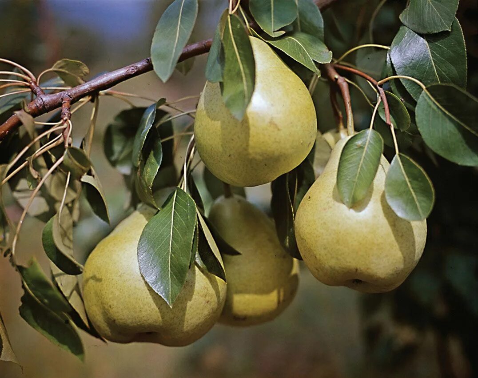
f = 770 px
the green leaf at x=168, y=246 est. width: 0.029 metres
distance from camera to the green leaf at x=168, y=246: 0.435 metres
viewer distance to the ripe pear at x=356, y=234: 0.411 metres
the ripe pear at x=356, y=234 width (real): 0.073 metres
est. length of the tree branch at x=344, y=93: 0.045 metres
